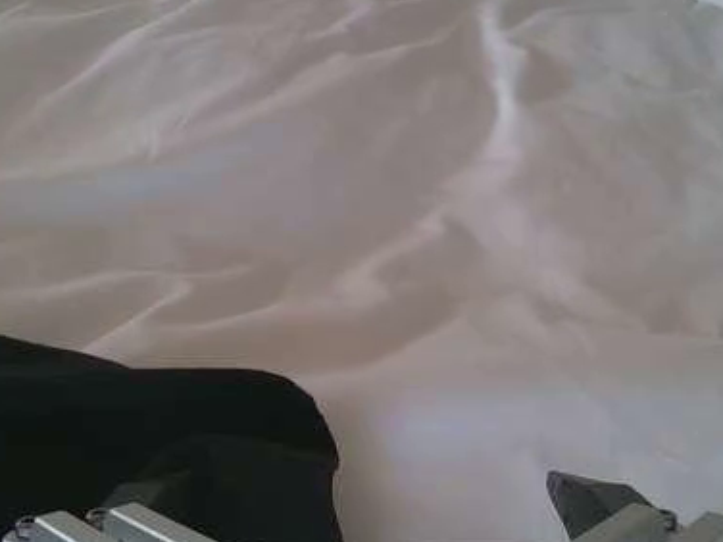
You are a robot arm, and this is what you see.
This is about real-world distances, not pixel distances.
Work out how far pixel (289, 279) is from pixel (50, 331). Approximately 10.7 cm.
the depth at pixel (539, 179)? The depth is 44.1 cm.
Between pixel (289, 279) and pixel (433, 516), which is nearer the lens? Pixel (433, 516) is closest.
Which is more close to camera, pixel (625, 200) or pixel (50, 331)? It's pixel (50, 331).
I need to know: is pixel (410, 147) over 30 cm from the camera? yes
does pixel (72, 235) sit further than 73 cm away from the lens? no
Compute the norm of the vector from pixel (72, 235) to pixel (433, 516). It comes to 21.2 cm.
